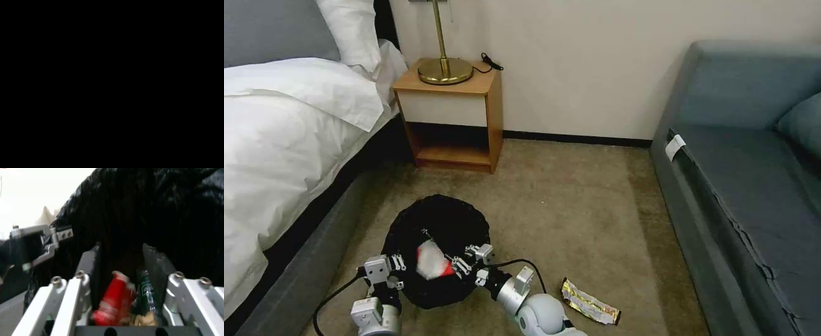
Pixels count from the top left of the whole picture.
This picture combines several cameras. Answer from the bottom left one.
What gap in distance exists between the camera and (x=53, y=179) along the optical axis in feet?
1.45

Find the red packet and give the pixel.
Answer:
[114,298]

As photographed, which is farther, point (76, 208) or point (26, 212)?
point (26, 212)

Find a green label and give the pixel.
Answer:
(145, 292)

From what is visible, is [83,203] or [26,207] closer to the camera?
[83,203]

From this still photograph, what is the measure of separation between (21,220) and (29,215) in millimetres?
29

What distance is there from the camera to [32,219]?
1.339ft

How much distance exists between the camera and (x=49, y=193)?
1.416 feet

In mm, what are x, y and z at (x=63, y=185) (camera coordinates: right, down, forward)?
(-197, -202, 456)

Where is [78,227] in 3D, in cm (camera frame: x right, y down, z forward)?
(-6.5, -3.5, 21.8)

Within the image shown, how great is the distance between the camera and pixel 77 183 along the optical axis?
483mm

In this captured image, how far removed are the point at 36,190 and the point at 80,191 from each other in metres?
0.31

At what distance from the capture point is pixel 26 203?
39.9 cm

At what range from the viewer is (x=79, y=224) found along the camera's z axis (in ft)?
0.71

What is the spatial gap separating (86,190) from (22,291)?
498 mm

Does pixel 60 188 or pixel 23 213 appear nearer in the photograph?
pixel 23 213

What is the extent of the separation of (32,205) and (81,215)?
0.30 meters

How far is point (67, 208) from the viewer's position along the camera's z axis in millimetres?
206

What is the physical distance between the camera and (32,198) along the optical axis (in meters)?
0.41
